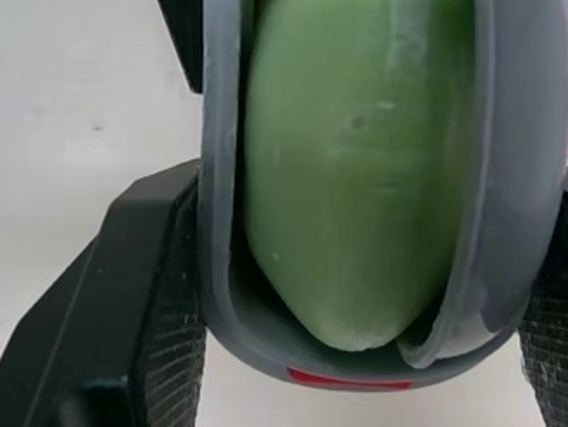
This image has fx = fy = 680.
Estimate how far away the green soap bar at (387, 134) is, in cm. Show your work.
Real size ≈ 2.2 cm
Edge pixels: (246, 134), (472, 134)
Size in pixels = 472 − 246 = 226 px
Distance from the camera = focal length × real size ÷ size in pixels = 680 × 2.2 ÷ 226 = 6.6 cm
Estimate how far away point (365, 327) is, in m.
0.071
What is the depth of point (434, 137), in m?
0.063
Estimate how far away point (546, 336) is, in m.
0.076
